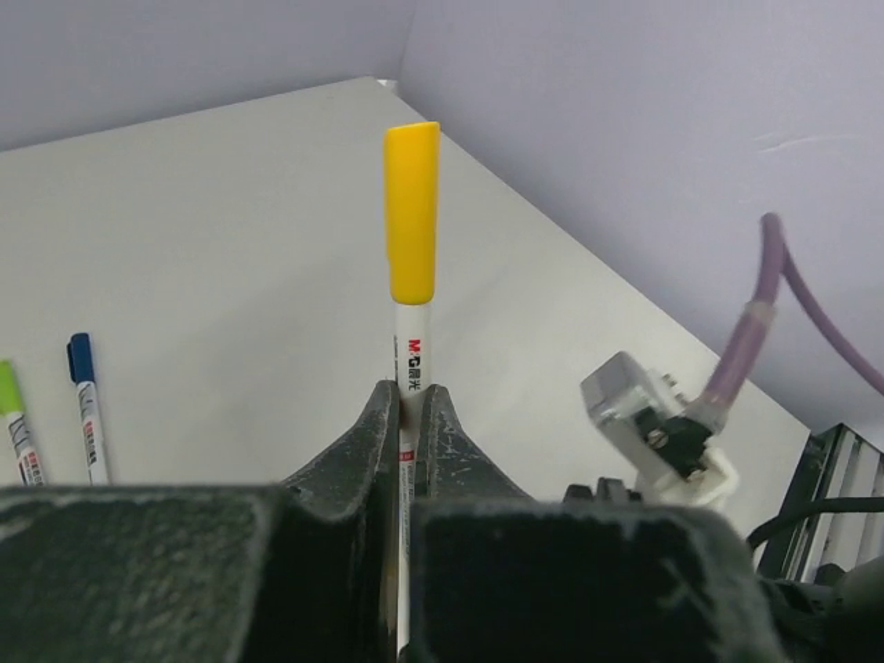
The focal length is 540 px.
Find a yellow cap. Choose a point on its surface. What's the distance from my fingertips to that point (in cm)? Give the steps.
Where the fingertips would meet: pixel (444, 403), depth ~ 14.9 cm
Yellow cap: pixel (412, 144), depth ~ 11.7 cm
Forward = object depth - fingertip depth = 11.7 - 14.9 = -3.2 cm
Right of the fingertips ~ -0.7 cm
Down from the fingertips ~ -6.0 cm
Total distance = sqrt(forward**2 + right**2 + down**2) = sqrt((-3.2)**2 + (-0.7)**2 + (-6.0)**2) = 6.8 cm
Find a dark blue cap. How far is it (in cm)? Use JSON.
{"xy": [78, 348], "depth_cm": 37.5}
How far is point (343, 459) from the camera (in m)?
0.09
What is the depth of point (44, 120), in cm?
49.0
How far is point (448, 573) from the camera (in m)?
0.03
